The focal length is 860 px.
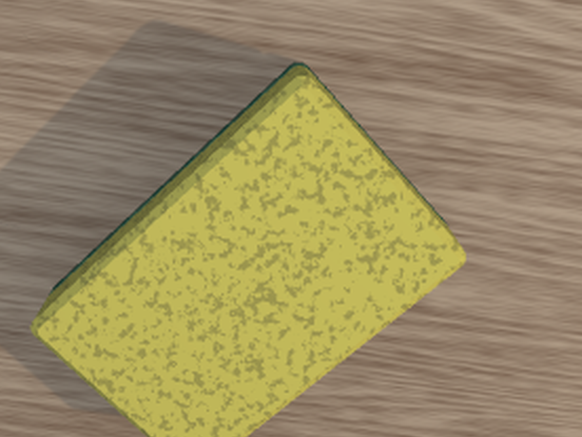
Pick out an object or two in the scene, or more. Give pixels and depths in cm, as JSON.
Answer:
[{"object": "sponge", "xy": [247, 273], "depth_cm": 19.7}]

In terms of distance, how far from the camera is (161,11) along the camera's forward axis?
204 millimetres

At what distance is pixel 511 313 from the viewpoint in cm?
23.0

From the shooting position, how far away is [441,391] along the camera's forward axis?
0.777 feet

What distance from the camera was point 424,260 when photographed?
198 millimetres
